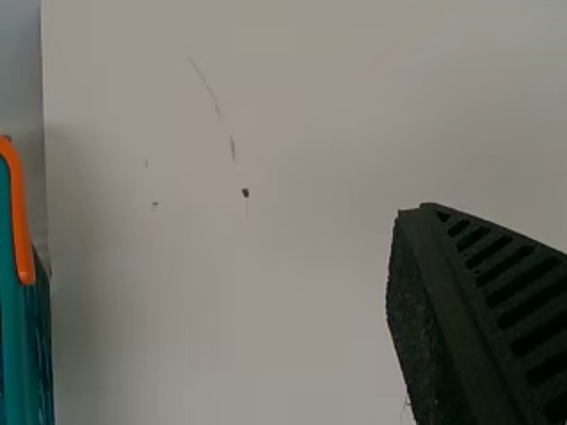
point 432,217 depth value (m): 0.116
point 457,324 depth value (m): 0.094
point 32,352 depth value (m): 0.346
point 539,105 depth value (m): 0.461
